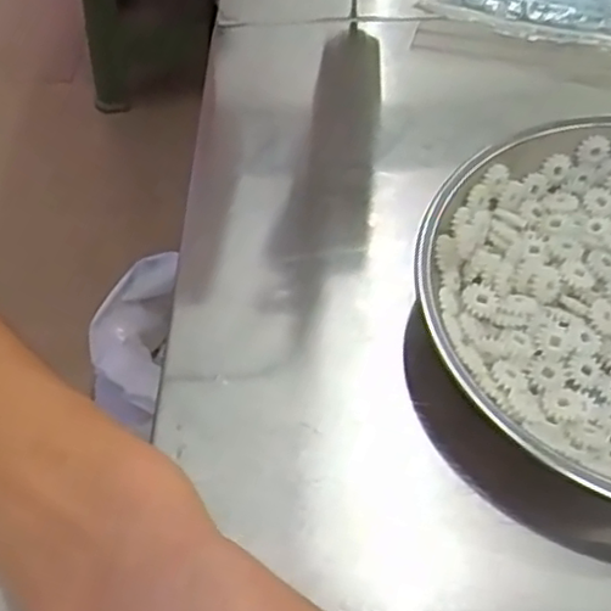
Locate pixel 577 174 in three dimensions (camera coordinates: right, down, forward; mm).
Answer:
(129, -63, 380)

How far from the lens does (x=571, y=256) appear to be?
353mm

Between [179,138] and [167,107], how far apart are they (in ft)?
0.209

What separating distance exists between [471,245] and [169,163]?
1.232 metres

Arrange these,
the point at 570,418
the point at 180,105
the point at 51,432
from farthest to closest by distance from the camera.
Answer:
the point at 180,105 > the point at 570,418 > the point at 51,432

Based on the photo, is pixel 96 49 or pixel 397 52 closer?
pixel 397 52

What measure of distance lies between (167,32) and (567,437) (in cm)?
113.9

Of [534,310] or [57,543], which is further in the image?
[534,310]

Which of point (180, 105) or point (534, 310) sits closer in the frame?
point (534, 310)

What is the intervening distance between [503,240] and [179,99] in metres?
1.109

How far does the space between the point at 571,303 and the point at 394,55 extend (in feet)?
0.745

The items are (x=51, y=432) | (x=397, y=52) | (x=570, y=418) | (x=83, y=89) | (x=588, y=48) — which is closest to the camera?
(x=51, y=432)

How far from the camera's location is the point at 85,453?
222mm

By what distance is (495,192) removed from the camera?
366mm

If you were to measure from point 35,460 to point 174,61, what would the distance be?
46.70 inches

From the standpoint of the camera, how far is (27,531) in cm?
21.3

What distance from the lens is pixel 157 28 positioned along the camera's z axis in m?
1.288

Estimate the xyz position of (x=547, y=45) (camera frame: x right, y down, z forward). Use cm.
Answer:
(13.7, -14.9, 45.3)

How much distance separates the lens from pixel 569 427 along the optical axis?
0.320 m

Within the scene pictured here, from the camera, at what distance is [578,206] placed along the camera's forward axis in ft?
1.224

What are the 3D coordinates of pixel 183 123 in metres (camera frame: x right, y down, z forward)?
(-0.227, -0.337, 1.403)

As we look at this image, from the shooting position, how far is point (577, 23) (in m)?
0.452

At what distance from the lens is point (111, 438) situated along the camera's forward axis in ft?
0.747
